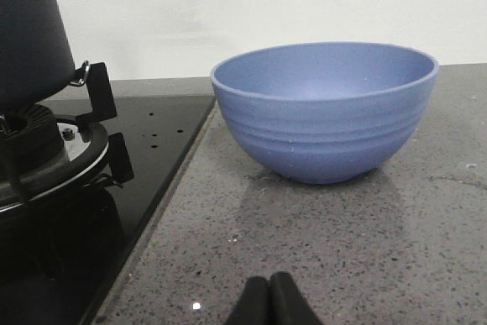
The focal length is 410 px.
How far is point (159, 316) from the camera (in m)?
0.192
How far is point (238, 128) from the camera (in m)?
0.261
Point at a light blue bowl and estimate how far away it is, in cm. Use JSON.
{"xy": [320, 112], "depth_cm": 22.2}
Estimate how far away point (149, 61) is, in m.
0.557
